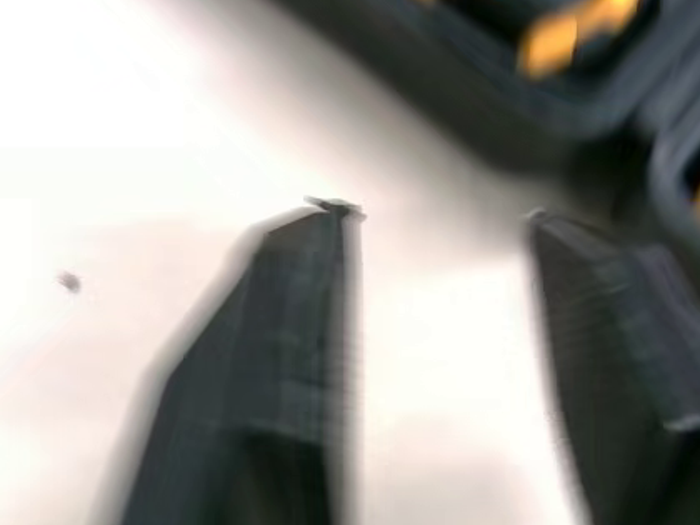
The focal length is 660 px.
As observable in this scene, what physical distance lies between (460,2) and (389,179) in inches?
1.92

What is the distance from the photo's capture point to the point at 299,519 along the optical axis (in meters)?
0.061

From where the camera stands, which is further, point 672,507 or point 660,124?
point 660,124

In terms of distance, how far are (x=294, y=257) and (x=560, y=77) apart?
91 millimetres

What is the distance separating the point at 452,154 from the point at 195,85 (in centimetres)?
6.3

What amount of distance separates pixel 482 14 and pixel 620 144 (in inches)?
1.87

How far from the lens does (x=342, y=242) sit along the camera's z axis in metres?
0.077

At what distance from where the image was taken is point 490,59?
139 mm

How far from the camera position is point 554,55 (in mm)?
137

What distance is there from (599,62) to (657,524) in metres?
0.108

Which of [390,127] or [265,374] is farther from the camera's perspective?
[390,127]

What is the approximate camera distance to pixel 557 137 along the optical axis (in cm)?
13.3

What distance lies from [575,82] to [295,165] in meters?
0.063

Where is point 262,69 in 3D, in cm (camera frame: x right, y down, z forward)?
(-2.1, -4.7, 16.2)

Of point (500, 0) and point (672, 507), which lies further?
point (500, 0)

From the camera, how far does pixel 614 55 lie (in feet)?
0.463

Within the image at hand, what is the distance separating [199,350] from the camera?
0.065m

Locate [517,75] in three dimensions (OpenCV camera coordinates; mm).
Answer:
(35, -40, 136)

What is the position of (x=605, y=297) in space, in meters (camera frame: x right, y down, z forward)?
(0.026, 0.004, 0.065)

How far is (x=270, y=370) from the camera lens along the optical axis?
60 millimetres

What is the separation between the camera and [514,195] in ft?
0.476
